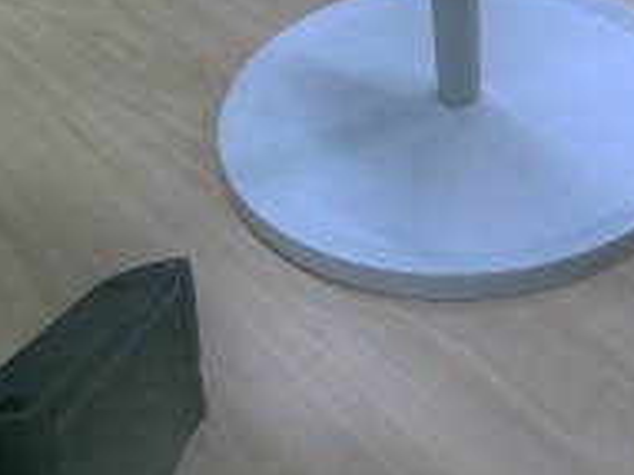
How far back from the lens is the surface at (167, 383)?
0.089 meters

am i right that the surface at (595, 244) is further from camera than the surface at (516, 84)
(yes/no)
No

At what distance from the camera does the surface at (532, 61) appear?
0.313 meters

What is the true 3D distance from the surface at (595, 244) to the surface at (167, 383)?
0.182 meters

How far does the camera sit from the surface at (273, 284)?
0.263 meters

